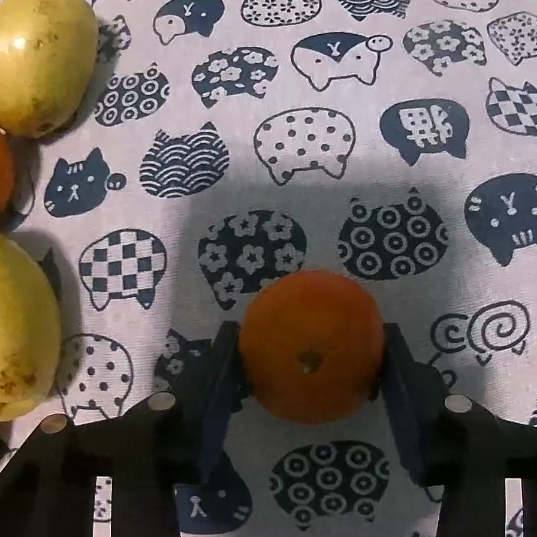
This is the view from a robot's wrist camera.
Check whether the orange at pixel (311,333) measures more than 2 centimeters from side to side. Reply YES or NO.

YES

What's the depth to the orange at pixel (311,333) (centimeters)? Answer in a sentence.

The orange at pixel (311,333) is at a depth of 9.4 centimeters.

